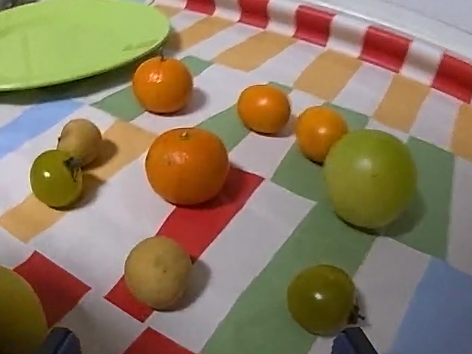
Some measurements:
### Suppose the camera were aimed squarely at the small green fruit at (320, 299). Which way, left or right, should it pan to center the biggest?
Left.

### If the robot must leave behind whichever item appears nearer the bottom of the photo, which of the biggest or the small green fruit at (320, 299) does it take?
The biggest.

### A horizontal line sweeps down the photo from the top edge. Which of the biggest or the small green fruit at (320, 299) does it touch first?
The biggest.

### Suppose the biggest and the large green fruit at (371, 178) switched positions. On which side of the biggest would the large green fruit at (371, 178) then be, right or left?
Left.

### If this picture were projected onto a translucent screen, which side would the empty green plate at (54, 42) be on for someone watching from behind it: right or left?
Right.

